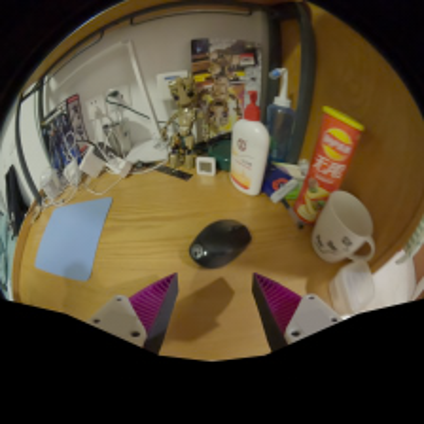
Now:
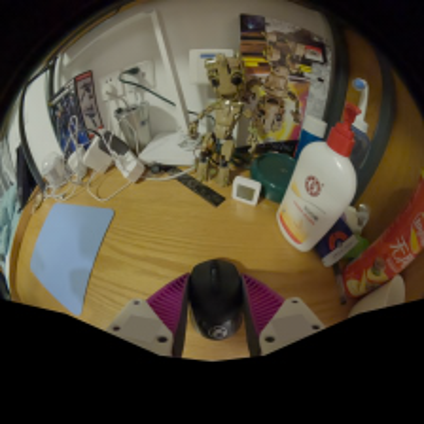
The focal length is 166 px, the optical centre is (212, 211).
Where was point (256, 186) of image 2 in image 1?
[212, 160]
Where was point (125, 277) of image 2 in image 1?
[127, 234]
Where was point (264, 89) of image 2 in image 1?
[211, 96]
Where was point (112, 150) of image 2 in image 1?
[106, 154]
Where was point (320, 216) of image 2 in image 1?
[252, 161]
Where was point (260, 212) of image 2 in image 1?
[218, 179]
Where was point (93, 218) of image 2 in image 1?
[95, 206]
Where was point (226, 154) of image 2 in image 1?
[188, 145]
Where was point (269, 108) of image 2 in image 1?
[217, 109]
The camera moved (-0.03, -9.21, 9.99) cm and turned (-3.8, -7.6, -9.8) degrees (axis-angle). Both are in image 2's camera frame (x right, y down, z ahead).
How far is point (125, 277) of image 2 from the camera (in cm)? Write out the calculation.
Same point in image 1: (127, 234)
Lens distortion: too large to triangulate
Depth by eye: about 19.6 cm
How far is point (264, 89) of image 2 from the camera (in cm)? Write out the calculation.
Same point in image 1: (211, 96)
Lens distortion: too large to triangulate
Depth by eye: about 24.3 cm
